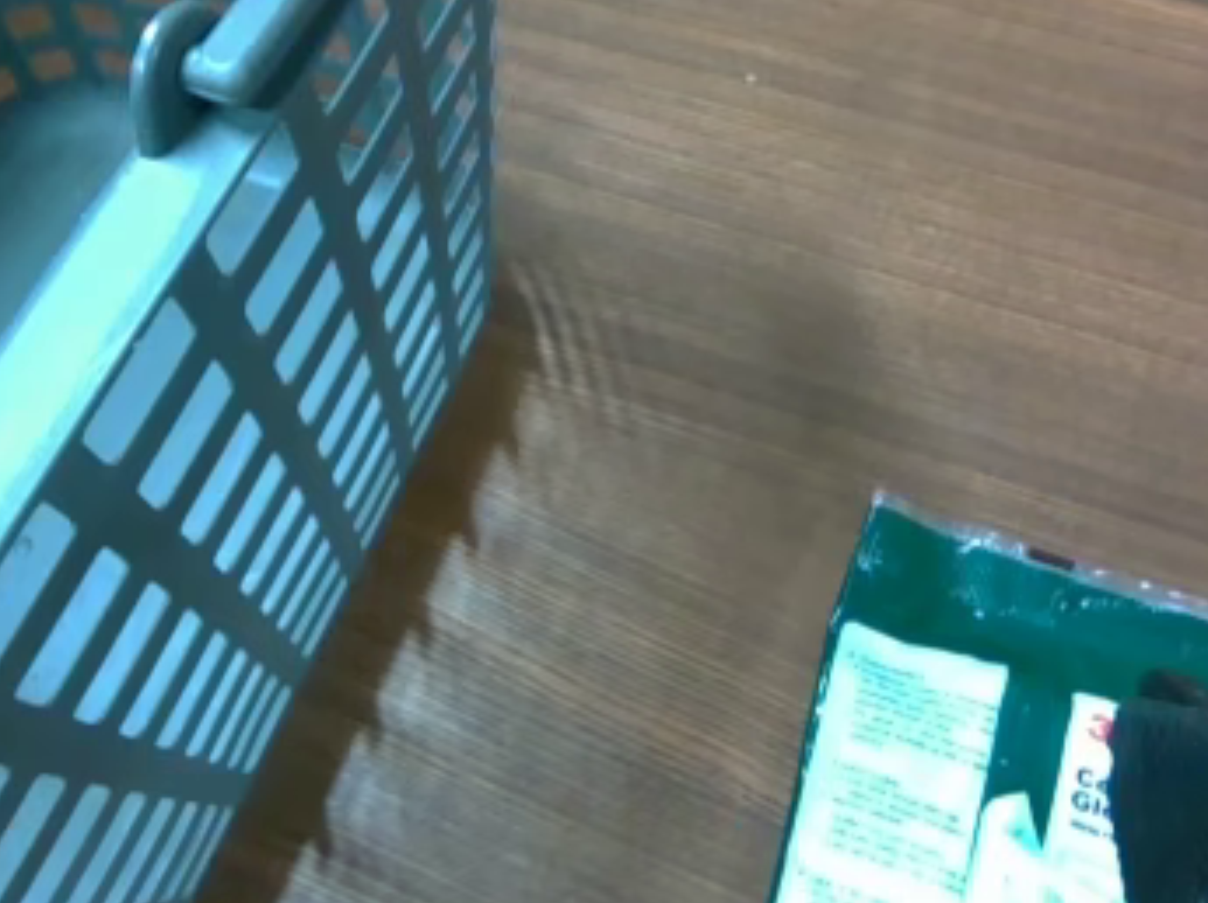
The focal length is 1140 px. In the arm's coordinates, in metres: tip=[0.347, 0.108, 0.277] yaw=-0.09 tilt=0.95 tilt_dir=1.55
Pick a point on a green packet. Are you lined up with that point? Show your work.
Green packet: at (996, 642)
Spot straight below the gripper: (607, 896)
Offset right in the image: about 0.126 m
Offset up in the image: about 0.072 m
Image right, in the arm's axes = (cos(yaw), sin(yaw)) = (cos(-0.09), sin(-0.09)) = (0.996, -0.090)
Image up, in the arm's axes = (-sin(yaw), cos(yaw)) = (0.090, 0.996)
Move = offset right * image right + offset up * image up = 0.126 * (0.996, -0.090) + 0.072 * (0.090, 0.996) = (0.132, 0.060) m
Goal = tip + move = (0.347, 0.108) + (0.132, 0.060) = (0.479, 0.168) m
Distance to move = sqrt(0.132^2 + 0.060^2) = 0.145 m
Lined up (within 0.02 m)? 0.145 >= 0.02, so no
